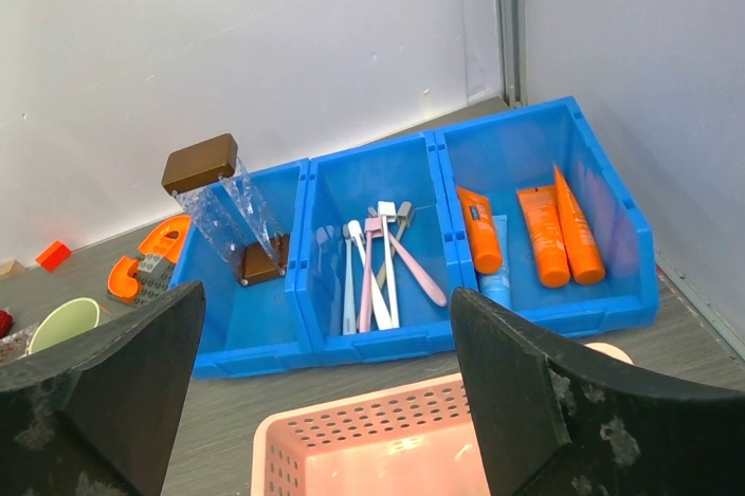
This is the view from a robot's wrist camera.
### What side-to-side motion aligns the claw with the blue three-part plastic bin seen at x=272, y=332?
About 7.0cm left.

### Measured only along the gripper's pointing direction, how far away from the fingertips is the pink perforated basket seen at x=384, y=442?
Around 4.4cm to go.

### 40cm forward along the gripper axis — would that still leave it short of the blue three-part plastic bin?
no

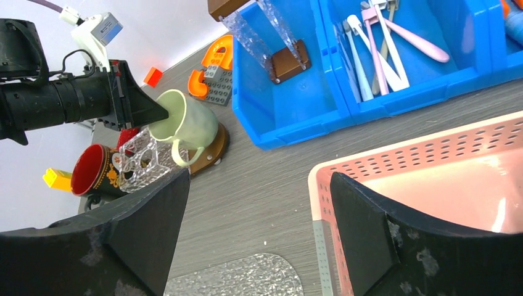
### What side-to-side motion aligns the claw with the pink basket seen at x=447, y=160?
About 22.0cm right.

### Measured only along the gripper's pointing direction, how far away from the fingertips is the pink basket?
Around 10.6cm to go.

